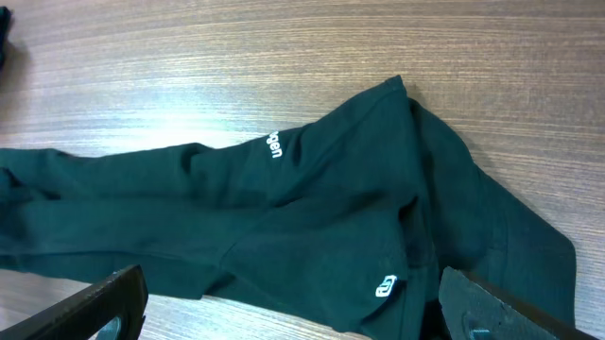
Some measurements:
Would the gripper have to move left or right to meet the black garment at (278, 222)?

Left!

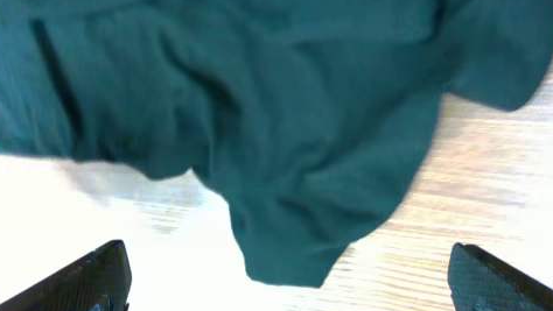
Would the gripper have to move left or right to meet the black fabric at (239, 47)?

Left!

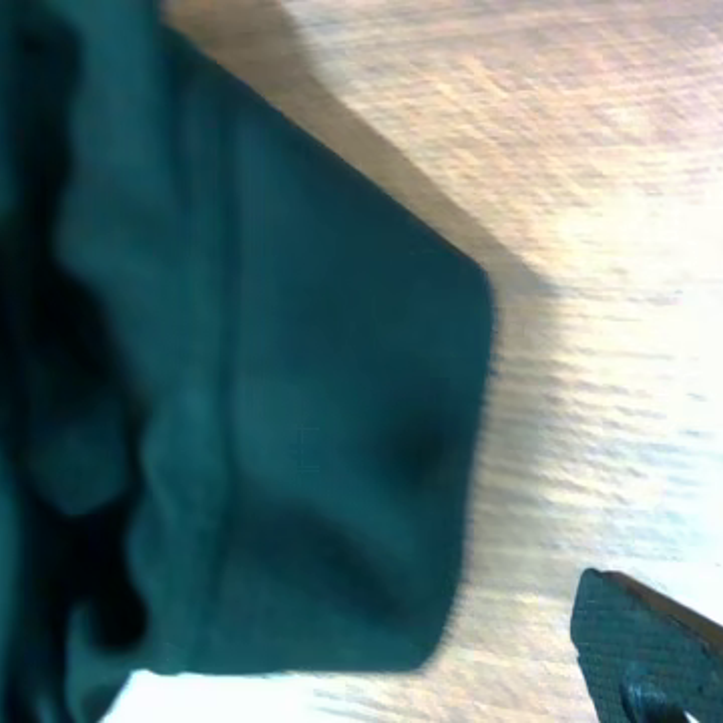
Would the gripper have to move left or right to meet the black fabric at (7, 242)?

Left!

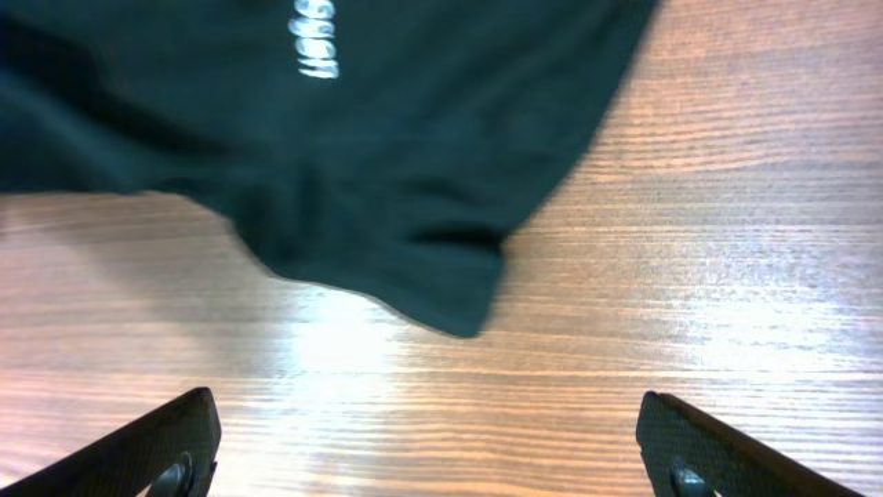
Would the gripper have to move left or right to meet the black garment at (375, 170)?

Left!

